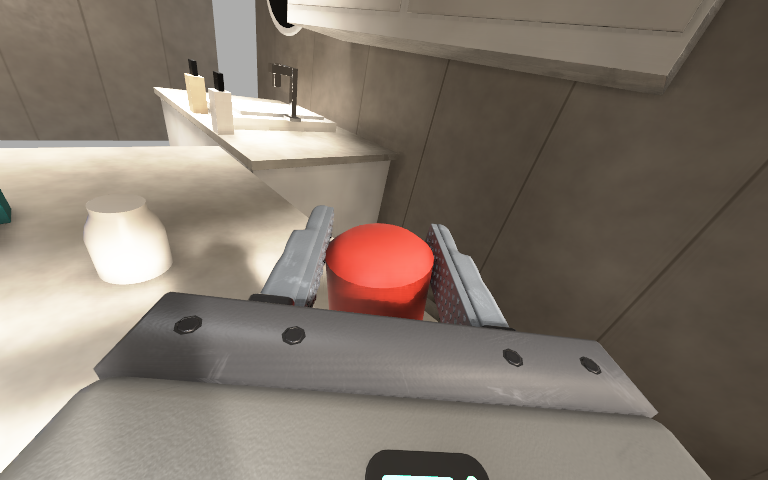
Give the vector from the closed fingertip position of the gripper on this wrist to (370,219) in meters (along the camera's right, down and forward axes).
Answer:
(-0.091, -0.137, 1.711)

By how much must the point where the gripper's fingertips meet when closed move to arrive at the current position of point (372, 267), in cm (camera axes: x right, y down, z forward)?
(-0.3, 1.7, -4.1)

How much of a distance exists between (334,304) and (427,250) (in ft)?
0.17

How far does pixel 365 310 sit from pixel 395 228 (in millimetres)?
46

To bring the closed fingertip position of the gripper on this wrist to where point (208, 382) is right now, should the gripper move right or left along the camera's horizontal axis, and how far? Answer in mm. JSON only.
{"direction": "left", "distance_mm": 28}

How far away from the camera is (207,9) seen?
10.329ft

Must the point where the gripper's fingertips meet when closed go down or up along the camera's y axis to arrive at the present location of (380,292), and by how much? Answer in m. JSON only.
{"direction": "down", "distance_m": 0.027}

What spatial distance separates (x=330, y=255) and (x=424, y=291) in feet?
0.15

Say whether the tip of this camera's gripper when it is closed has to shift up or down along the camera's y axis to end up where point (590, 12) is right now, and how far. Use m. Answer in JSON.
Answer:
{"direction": "up", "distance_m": 0.568}

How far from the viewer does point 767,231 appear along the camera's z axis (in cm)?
84.0

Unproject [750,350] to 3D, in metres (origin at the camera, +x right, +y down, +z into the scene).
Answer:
(1.262, 0.380, 0.926)

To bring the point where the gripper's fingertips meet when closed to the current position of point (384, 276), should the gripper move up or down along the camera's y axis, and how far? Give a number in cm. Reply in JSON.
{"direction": "down", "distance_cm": 2.0}

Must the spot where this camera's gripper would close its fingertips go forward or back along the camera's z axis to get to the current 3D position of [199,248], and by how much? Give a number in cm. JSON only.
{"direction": "forward", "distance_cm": 40.1}

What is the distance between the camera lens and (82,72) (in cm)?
273.3

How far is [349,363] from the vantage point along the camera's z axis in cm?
5.4

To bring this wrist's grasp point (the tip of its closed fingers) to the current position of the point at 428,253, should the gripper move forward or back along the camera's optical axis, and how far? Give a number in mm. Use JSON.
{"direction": "back", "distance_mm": 25}

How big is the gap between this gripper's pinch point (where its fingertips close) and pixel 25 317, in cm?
54.1

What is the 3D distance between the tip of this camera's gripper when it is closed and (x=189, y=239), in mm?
585

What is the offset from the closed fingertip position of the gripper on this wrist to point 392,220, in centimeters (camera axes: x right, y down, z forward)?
(6.3, -13.4, 177.1)

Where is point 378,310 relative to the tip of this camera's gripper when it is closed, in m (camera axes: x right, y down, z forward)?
(0.000, 0.035, -0.038)
